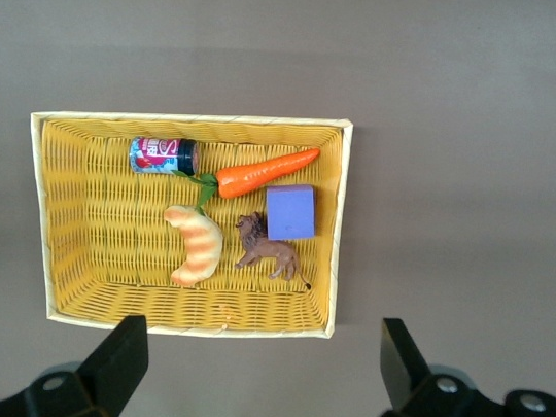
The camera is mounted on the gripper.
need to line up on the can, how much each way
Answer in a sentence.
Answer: You'd go 7 in to the left and 2 in up.
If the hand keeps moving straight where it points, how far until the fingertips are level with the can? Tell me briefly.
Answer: 14 in in the pointing direction.
